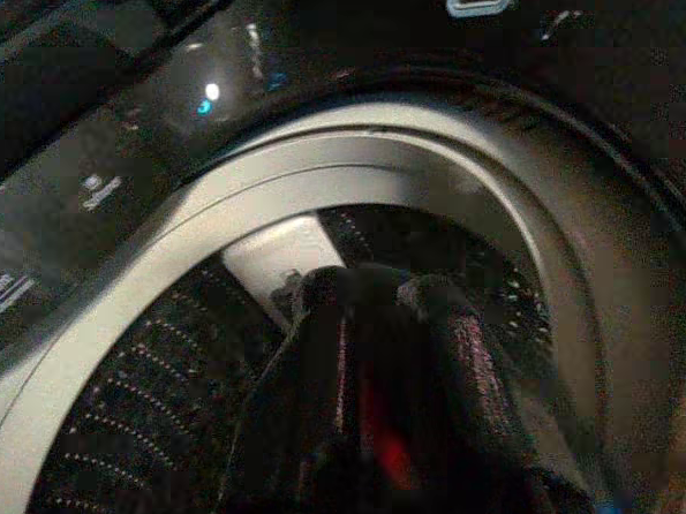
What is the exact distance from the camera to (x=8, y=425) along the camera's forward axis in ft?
1.150

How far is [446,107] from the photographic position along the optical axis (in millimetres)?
319

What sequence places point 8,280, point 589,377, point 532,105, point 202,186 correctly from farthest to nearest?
point 202,186
point 8,280
point 532,105
point 589,377

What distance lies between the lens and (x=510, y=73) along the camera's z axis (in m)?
0.286

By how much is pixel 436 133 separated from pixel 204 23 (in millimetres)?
192

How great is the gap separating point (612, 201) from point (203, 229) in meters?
0.340

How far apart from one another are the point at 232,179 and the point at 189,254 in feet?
0.289

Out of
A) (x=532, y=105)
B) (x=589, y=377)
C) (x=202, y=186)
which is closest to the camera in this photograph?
(x=589, y=377)

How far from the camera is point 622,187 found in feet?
0.798

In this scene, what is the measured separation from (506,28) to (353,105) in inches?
5.15

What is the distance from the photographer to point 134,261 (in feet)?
1.417

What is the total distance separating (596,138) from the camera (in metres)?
0.251

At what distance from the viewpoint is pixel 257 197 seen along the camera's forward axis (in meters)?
0.428

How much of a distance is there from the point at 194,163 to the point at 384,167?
183 millimetres

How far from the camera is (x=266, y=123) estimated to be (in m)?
0.411

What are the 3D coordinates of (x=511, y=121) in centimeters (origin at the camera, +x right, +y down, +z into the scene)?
(10.3, -8.3, 28.6)

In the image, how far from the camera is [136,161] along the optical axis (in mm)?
376

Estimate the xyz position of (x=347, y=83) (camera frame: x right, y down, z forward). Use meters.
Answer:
(0.004, -0.137, 0.368)

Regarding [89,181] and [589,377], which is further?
[89,181]

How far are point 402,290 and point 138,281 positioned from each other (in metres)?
0.410

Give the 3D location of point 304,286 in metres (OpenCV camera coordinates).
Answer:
(-0.007, 0.006, 0.092)

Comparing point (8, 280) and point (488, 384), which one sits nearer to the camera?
point (488, 384)

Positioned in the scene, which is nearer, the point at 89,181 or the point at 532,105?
the point at 532,105
